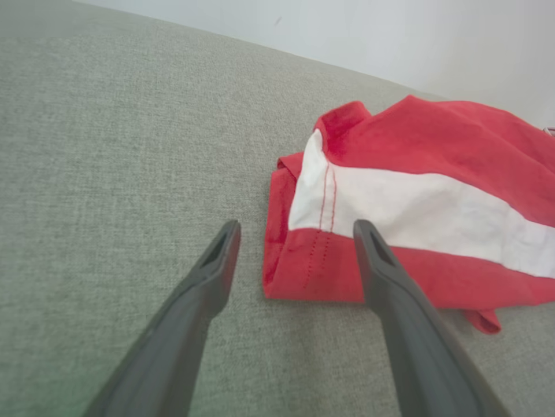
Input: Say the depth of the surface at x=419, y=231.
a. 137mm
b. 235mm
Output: a
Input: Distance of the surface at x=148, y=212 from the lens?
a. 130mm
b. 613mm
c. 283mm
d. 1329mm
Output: a
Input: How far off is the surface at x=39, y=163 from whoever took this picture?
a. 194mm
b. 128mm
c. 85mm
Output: b
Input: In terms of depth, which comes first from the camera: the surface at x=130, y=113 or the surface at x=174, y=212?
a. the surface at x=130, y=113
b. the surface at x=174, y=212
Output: b
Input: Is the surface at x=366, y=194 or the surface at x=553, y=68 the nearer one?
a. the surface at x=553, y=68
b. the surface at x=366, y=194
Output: b
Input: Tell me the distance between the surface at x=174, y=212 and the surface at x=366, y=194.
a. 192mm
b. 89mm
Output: b
